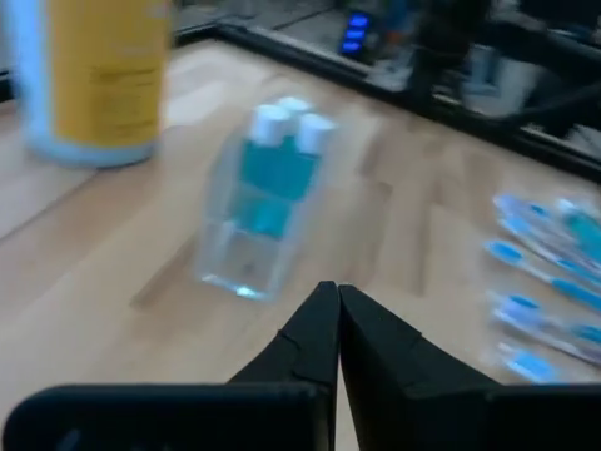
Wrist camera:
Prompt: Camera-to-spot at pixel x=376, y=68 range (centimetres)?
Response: 72

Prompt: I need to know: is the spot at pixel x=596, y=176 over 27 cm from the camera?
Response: yes

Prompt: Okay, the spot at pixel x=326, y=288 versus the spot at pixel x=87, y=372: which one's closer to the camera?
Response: spot at pixel x=326, y=288

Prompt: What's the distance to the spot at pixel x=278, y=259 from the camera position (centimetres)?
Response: 30

